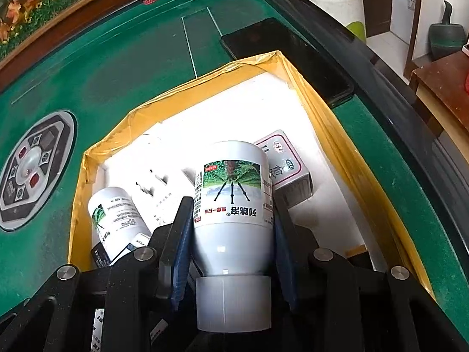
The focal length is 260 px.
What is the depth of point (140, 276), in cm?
6.8
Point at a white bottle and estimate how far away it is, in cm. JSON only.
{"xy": [233, 196], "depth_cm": 9.7}
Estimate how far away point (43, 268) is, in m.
0.18
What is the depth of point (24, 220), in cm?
22.6
